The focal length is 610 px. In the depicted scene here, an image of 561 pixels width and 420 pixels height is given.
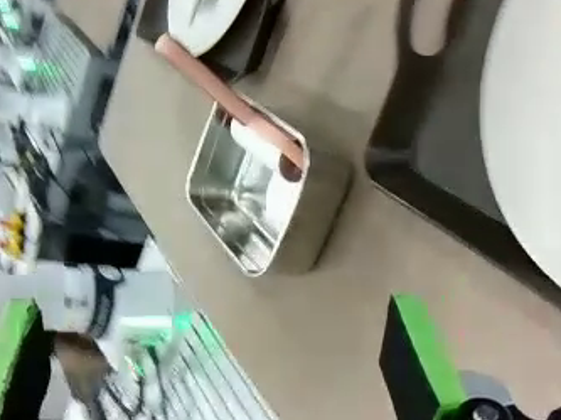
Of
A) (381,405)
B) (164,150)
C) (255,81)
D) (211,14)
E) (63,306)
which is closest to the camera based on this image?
(381,405)

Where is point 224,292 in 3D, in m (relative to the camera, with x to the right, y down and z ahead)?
(-0.058, 0.088, 0.647)

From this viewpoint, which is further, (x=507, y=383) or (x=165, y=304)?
(x=165, y=304)

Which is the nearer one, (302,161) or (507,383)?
(507,383)

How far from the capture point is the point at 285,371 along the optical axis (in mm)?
540

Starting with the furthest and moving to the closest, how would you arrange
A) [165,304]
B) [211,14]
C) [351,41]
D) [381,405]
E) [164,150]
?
[165,304]
[164,150]
[211,14]
[351,41]
[381,405]

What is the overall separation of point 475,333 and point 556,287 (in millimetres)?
71

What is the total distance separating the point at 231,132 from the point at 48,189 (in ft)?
5.08

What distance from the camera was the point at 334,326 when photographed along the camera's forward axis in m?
0.50

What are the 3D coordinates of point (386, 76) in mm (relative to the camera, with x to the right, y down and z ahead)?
(88, -107, 488)

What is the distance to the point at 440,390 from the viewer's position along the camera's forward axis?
0.11 meters

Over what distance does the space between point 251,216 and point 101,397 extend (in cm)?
87.1

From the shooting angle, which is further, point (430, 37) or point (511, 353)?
point (430, 37)

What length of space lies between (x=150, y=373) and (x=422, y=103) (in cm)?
73.8

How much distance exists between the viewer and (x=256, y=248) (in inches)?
22.28

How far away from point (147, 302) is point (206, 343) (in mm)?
131

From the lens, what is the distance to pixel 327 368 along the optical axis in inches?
19.53

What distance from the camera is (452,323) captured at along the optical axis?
402mm

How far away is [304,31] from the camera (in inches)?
23.37

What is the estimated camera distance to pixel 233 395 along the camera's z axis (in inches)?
34.16

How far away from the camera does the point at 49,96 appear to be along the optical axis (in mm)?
2036

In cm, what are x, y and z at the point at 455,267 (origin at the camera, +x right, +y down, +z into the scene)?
(12.0, 4.0, 40.7)

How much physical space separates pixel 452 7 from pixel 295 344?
0.31 metres
